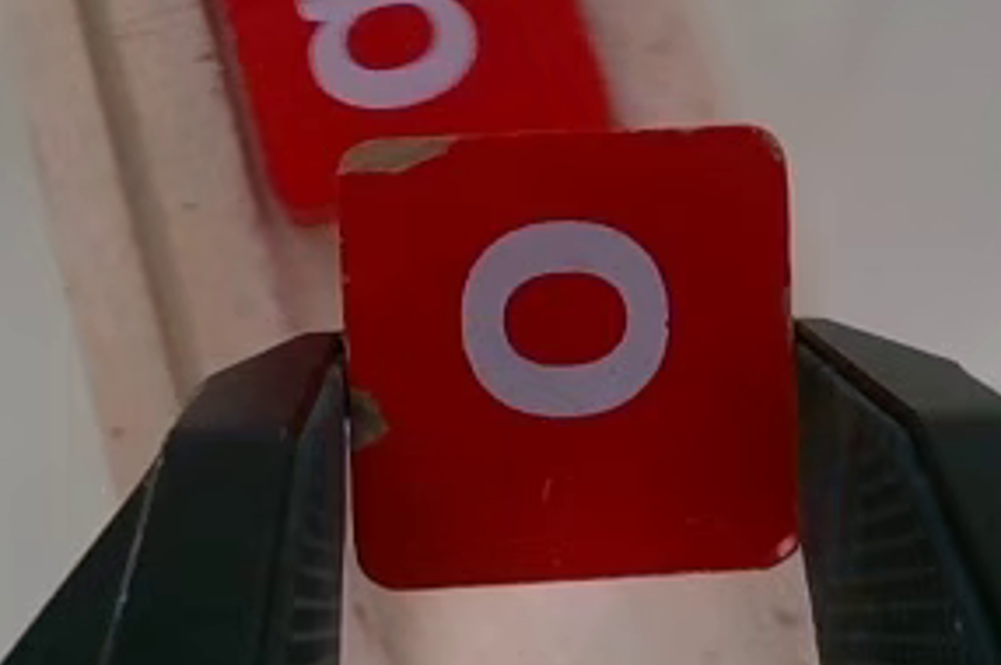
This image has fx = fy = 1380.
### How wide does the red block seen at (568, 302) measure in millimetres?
31

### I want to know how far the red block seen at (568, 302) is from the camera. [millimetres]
96

